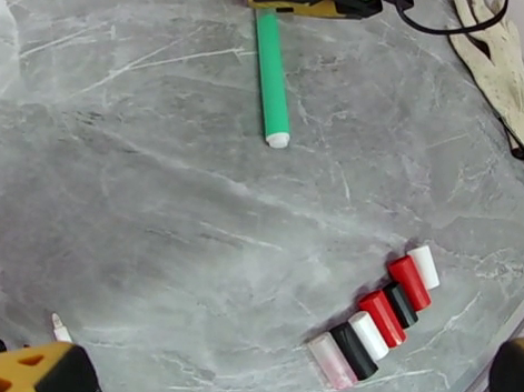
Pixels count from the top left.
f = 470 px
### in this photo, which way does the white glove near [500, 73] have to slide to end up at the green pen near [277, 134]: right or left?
Left

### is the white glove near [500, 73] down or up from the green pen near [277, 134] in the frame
Up

